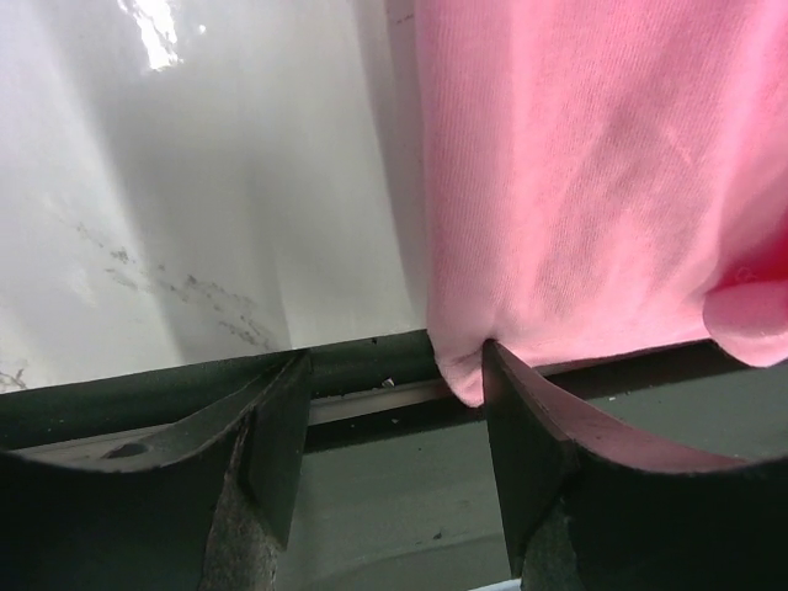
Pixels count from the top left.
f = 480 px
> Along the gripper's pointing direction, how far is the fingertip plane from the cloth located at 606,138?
Looks like 1.2 centimeters.
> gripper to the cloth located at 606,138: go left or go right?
Right, judging by the image.
